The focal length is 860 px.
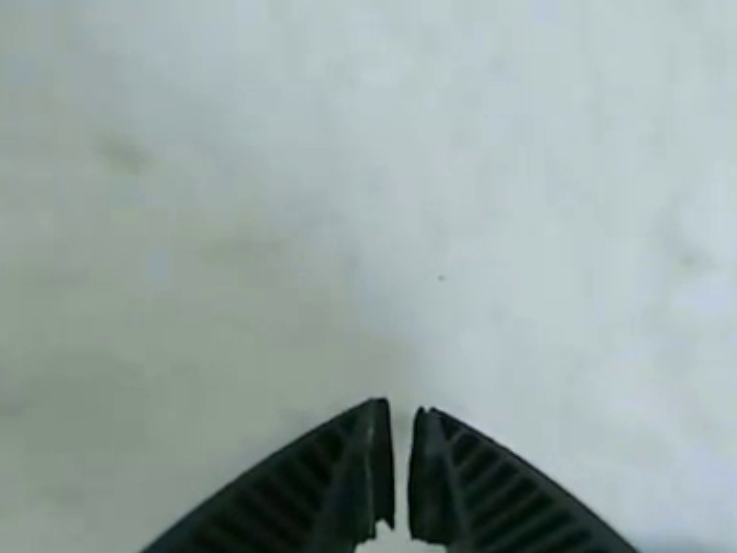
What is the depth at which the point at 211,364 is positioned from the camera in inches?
5.17

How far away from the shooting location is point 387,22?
0.380 ft

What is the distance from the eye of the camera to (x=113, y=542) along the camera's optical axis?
141 mm

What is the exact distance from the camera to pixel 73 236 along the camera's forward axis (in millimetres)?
129

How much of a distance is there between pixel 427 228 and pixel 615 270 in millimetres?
27

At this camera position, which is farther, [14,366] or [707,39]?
[14,366]

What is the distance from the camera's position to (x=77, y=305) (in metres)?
0.131

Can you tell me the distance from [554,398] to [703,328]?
0.078ft

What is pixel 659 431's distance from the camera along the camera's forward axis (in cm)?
12.6

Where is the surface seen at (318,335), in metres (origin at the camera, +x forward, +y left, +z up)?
(0.128, 0.007, -0.009)

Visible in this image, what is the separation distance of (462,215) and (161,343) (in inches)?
1.92

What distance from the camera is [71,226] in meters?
0.128

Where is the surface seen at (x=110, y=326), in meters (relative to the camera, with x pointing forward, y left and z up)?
(0.132, 0.038, -0.007)

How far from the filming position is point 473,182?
120mm

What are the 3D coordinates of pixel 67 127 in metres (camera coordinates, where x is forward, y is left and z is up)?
(0.125, 0.042, 0.021)

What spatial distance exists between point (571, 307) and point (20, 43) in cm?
8.4

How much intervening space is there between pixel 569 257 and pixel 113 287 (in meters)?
0.066

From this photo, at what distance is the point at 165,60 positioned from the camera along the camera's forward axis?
0.121m

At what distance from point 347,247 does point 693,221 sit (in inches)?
1.93
